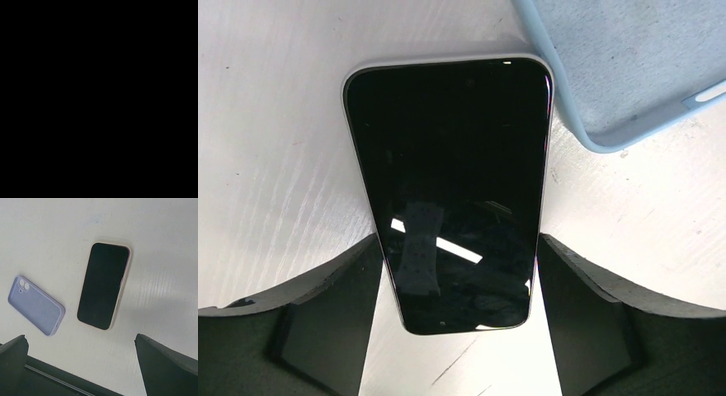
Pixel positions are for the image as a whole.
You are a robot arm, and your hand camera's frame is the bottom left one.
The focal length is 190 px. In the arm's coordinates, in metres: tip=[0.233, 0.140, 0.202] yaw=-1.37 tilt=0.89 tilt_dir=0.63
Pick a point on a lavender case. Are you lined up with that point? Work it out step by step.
Lavender case: at (35, 305)
Going straight down, the gripper lands at: (134, 316)
Gap right in the picture ≈ -0.217 m
Gap up in the picture ≈ 0.016 m
Picture right, in the arm's axes = (cos(yaw), sin(yaw)) = (cos(-1.37), sin(-1.37)) = (0.199, -0.980)
Picture up, in the arm's axes = (-sin(yaw), cos(yaw)) = (0.980, 0.199)
Move = gap right · picture right + gap up · picture up = -0.217 · (0.199, -0.980) + 0.016 · (0.980, 0.199) = (-0.028, 0.216) m
Target = tip + move = (0.233, 0.140) + (-0.028, 0.216) = (0.205, 0.356) m
Distance to move = √((-0.028)² + 0.216²) = 0.218 m
Lined up (within 0.02 m)? 0.218 ≥ 0.02, so no
